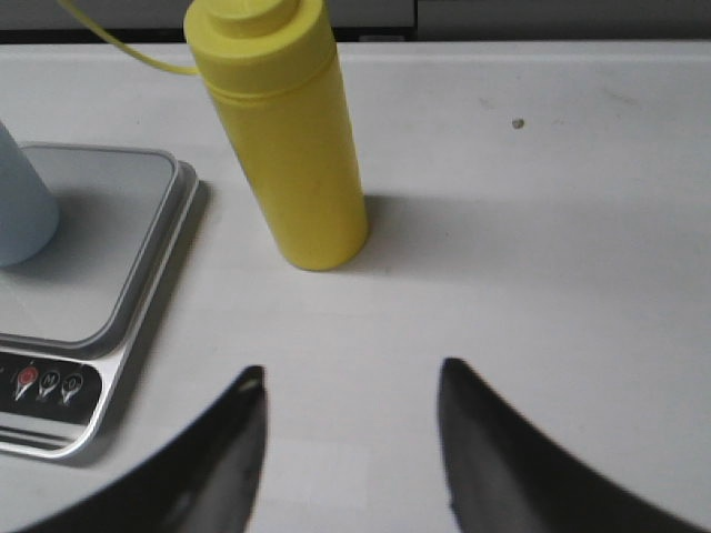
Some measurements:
### Which lateral direction decreases the gripper's distance from the cup?
Left.

### If you use the cup as a reference, is the bottle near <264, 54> on the left or the right in the photo?
Right.

### Given the bottle, is the scale near <74, 302> left or right of it in the image?
Left.

### To put the cup at the scale near <74, 302>, which way in the frame must it move? Answer with up or down.
Down.

### Quick one: in the image, is the cup down or up from the bottle?
Down.

### The cup is where the bottle needs to go. Does it have to move closer to the camera or farther from the camera?
Farther.

### Along the camera's depth axis, is the scale near <74, 302> farther or closer than the bottle?
Farther.

